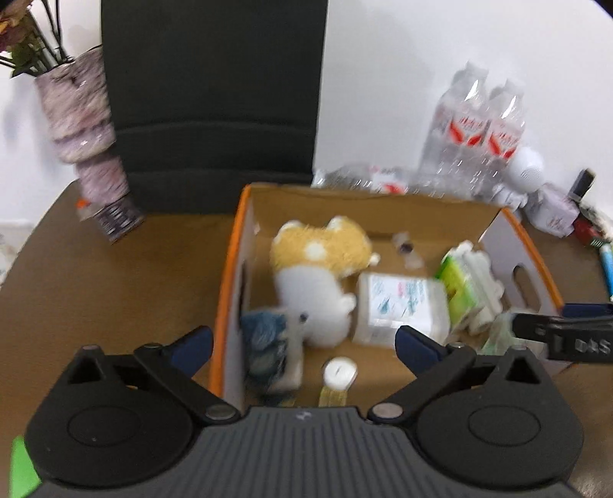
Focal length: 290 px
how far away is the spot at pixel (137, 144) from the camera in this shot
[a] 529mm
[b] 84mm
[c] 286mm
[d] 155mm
[c] 286mm
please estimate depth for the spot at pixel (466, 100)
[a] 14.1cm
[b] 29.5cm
[b] 29.5cm
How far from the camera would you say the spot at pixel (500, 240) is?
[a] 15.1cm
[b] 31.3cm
[b] 31.3cm
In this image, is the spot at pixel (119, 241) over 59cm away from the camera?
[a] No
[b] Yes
[a] No
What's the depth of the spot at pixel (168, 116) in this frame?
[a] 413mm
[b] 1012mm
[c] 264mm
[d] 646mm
[c] 264mm
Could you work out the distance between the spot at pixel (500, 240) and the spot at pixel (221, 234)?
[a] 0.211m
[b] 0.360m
[b] 0.360m
